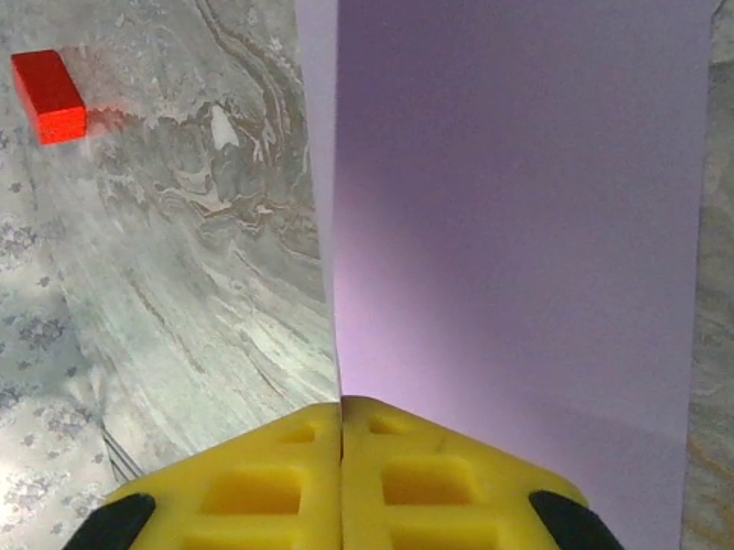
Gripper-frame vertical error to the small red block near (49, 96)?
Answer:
2.9 centimetres down.
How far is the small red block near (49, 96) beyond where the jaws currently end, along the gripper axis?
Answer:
30.9 centimetres.
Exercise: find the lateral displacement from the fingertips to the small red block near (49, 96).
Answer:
18.7 centimetres left.
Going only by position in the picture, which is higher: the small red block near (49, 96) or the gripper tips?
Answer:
The small red block near (49, 96).
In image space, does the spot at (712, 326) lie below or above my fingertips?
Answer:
Above.
